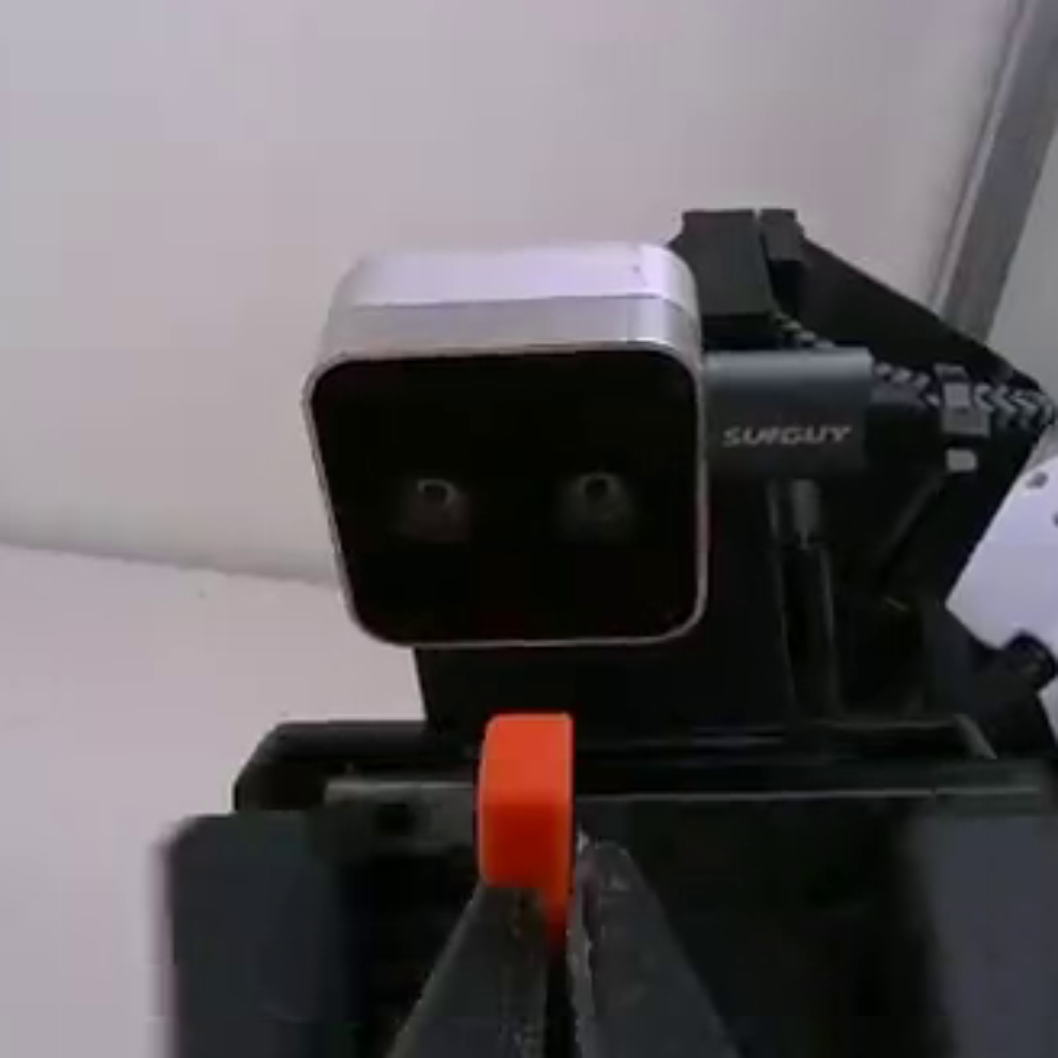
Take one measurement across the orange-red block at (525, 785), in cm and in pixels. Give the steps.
True span ≈ 1.1 cm
Edges: (525, 715), (525, 892)
Span in the image = 892 − 715 = 177 px
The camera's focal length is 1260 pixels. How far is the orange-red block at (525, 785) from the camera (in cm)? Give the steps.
Distance = focal length × true span ÷ span in the image = 1260 × 1.1 ÷ 177 = 7.8 cm
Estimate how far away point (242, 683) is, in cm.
82.7
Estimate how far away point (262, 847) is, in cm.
14.6
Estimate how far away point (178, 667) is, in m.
0.83
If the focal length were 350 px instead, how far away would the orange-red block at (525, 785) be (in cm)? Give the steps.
Distance = focal length × true span ÷ span in the image = 350 × 1.1 ÷ 177 = 2.2 cm
